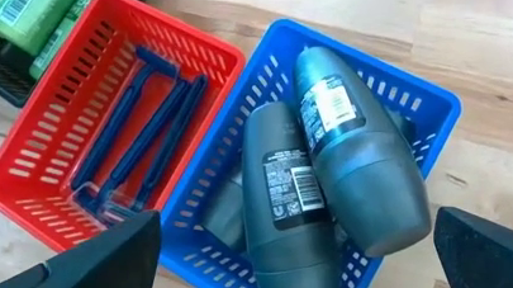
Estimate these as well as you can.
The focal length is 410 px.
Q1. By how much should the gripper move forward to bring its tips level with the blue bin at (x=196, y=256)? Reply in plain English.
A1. The blue bin at (x=196, y=256) lies ahead of the gripper tips, along the gripper axis, by 0.114 metres.

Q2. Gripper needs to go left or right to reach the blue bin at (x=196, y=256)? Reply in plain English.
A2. To line up with the blue bin at (x=196, y=256), the gripper must shift left.

